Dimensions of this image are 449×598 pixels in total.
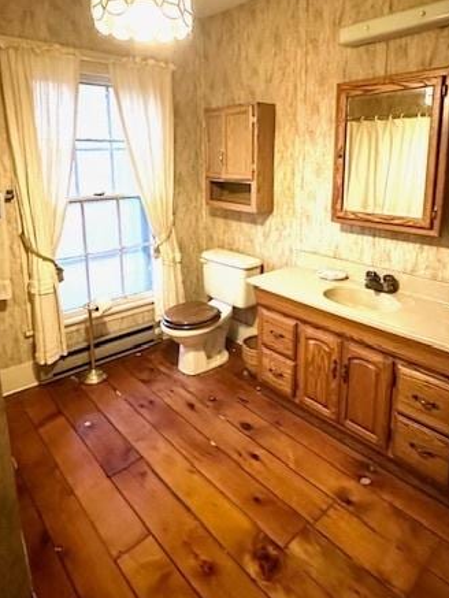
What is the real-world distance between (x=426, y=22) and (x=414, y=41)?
0.13 m

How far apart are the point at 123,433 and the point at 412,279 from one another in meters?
1.86

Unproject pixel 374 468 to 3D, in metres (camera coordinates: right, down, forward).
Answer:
(0.78, 0.87, 2.13)

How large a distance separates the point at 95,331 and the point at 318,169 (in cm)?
201

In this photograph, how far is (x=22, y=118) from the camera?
96.2 inches

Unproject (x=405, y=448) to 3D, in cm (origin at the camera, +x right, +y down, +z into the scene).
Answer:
(87, 70, 194)

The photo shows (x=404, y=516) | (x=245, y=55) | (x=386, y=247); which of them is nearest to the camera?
(x=404, y=516)

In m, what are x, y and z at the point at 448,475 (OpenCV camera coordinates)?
(0.99, 0.77, 1.79)

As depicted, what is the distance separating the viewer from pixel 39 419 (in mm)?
2650

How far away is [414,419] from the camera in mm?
1873

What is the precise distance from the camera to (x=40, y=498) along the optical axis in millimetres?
2075

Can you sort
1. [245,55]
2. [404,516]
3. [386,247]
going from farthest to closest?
1. [245,55]
2. [386,247]
3. [404,516]

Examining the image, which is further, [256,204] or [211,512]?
[256,204]

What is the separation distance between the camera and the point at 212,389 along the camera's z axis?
2886 mm

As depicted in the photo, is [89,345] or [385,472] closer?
[385,472]

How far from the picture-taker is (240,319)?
3373 millimetres

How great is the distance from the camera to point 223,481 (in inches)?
83.1

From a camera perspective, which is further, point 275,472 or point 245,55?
point 245,55

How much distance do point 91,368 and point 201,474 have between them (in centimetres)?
137

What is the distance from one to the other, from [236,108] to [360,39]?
991 millimetres

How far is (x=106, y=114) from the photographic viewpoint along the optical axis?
9.55 ft

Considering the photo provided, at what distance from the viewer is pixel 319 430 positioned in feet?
7.98

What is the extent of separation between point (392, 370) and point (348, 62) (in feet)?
5.72
